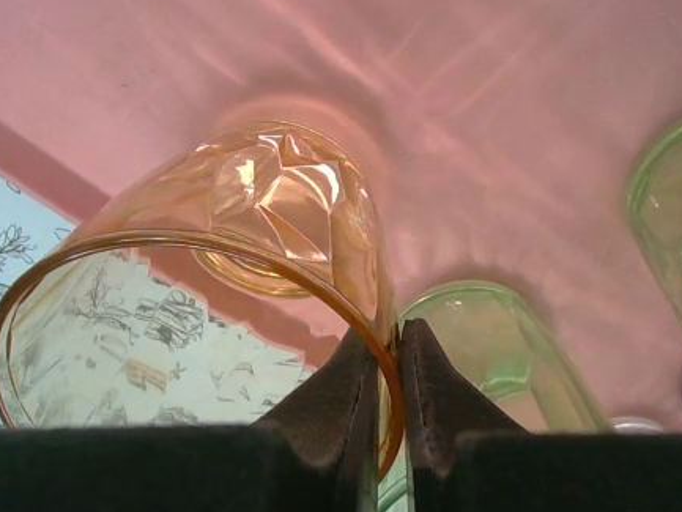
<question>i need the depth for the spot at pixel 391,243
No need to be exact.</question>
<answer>About 22 cm</answer>
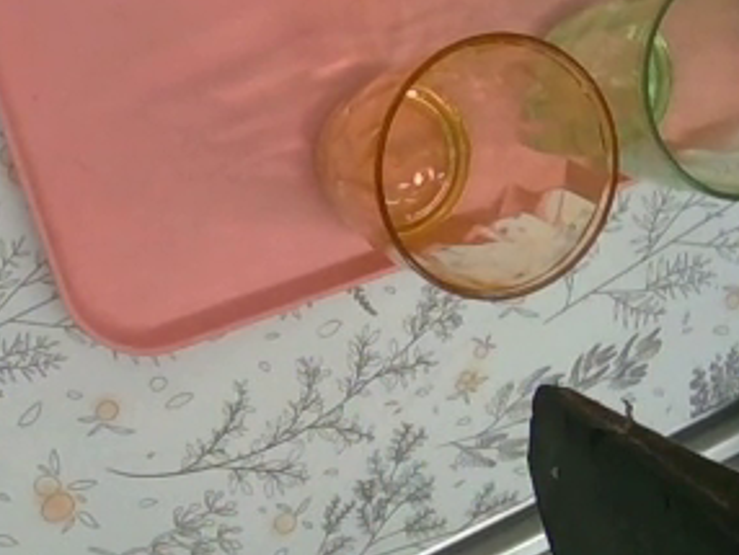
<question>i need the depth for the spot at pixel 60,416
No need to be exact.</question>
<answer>About 38 cm</answer>
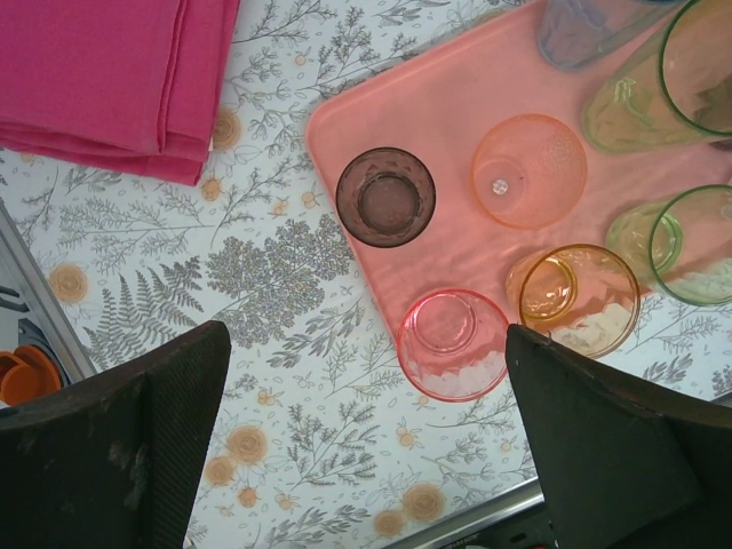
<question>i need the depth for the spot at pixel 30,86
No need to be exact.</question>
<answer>About 38 cm</answer>
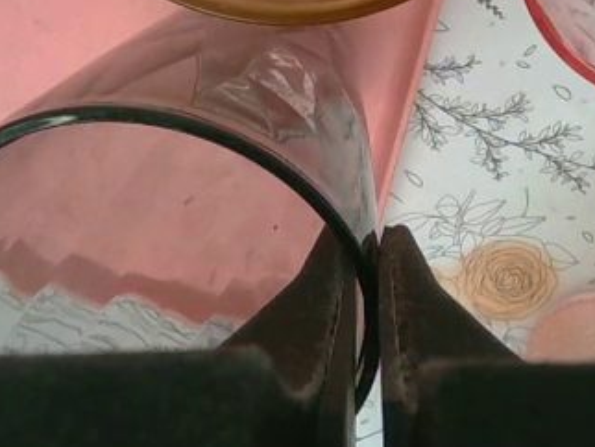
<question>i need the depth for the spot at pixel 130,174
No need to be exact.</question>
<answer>About 19 cm</answer>
